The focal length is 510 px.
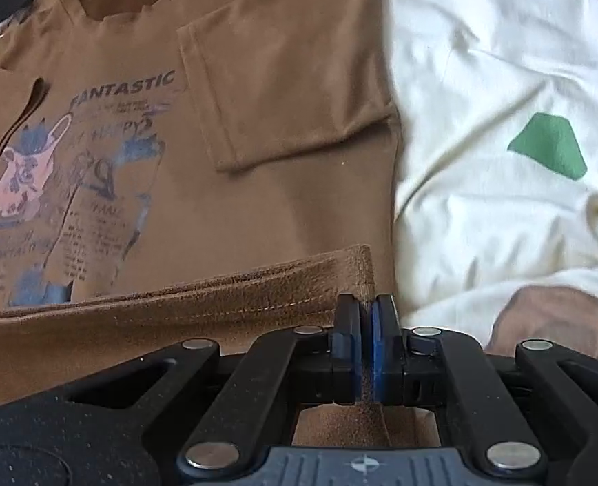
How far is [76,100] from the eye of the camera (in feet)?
1.50

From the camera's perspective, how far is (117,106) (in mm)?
433

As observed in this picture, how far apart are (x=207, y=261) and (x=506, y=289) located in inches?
7.31

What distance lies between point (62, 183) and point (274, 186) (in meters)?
0.21

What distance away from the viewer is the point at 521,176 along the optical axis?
29.9cm

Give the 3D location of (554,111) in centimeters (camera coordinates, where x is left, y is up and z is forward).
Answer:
(-16.7, 8.5, 30.8)

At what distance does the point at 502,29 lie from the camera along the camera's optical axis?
1.137ft

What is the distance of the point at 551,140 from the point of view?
0.30 meters

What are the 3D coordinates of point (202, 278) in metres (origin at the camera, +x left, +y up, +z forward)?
(0.063, -0.024, 0.334)

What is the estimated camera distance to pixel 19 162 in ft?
1.50

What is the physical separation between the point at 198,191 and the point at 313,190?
8.8 centimetres

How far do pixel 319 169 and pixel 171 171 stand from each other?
11.8 centimetres

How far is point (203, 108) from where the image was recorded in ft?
1.31

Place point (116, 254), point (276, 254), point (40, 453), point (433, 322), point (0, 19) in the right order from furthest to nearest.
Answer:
point (0, 19) → point (116, 254) → point (276, 254) → point (433, 322) → point (40, 453)

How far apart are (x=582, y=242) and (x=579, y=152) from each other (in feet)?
0.24

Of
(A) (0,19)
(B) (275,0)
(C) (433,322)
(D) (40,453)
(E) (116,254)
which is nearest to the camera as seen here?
(D) (40,453)

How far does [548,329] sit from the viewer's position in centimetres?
24.8

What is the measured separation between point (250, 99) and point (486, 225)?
20.4 cm

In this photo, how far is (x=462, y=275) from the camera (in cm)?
28.0

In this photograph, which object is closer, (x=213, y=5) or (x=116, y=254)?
(x=116, y=254)

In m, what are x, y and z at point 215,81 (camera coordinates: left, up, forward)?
(0.070, 0.130, 0.409)

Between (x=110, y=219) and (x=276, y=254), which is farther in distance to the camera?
(x=110, y=219)

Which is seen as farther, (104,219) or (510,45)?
(104,219)
